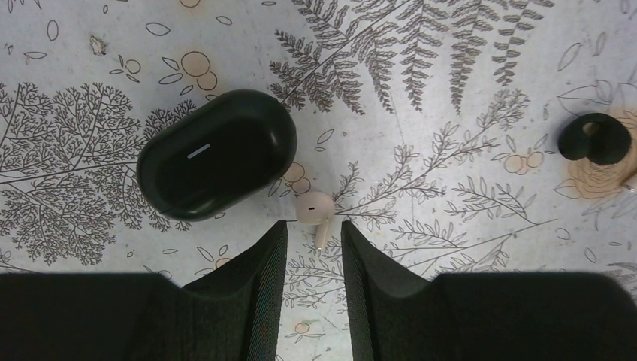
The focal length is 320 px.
- nearer of the black bud @ x=595, y=140 and the closed black case @ x=215, y=154: The closed black case.
- distance from camera to the point at x=381, y=65: 0.133 m.
- the black bud @ x=595, y=140 ↔ the closed black case @ x=215, y=154 distance: 0.165 m.
- camera range to the point at x=129, y=107: 0.133 m.
- range to the point at x=207, y=89: 0.132 m.
